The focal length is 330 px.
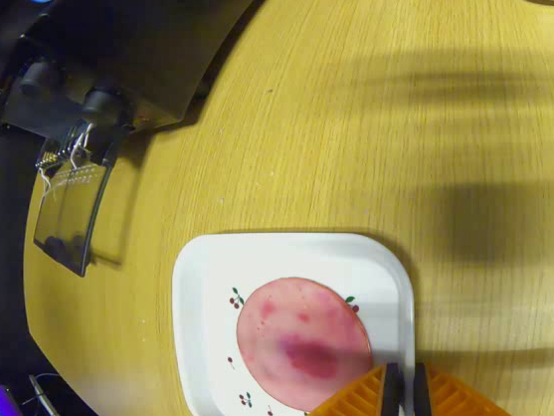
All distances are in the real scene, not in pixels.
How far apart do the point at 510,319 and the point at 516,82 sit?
0.144 m

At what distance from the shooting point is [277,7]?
285 mm

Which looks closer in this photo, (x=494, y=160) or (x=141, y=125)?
(x=494, y=160)

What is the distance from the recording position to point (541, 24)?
12.5 centimetres

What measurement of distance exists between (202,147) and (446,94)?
18.8cm

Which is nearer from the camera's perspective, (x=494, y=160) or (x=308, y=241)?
(x=494, y=160)

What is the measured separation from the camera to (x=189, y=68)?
0.843ft

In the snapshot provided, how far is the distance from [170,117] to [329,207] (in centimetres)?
17.2

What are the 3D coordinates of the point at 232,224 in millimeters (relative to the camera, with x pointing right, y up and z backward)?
(-31, -12, -219)

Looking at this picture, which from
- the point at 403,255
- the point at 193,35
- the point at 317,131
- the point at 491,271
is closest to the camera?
the point at 491,271

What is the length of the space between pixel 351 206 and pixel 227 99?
0.167 meters

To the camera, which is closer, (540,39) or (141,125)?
(540,39)

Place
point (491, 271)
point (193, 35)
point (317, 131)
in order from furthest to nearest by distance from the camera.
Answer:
point (193, 35) > point (317, 131) > point (491, 271)

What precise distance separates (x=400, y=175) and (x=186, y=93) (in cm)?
20.5

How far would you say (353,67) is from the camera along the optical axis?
0.195 m

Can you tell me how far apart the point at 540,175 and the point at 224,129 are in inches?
8.65

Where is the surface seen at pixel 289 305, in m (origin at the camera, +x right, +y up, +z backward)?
(0.004, -0.058, -0.168)

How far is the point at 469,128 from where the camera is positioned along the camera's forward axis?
139mm

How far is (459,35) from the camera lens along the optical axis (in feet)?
0.515

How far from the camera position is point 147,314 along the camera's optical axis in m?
0.267

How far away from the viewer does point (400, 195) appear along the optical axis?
0.504ft

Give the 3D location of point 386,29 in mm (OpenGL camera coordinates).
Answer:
(61, 148, -191)

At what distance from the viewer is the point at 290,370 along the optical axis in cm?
15.8
